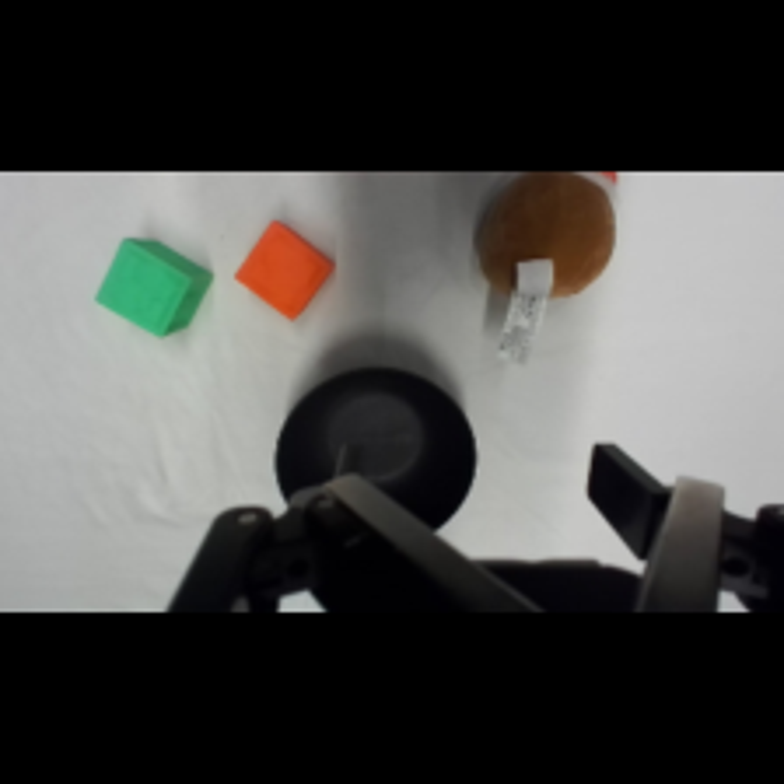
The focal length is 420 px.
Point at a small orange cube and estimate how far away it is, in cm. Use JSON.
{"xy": [285, 271], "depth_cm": 33.0}
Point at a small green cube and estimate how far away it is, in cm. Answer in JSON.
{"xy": [148, 285], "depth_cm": 32.8}
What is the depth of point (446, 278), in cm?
38.7
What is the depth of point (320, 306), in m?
0.388
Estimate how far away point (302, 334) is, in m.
0.395
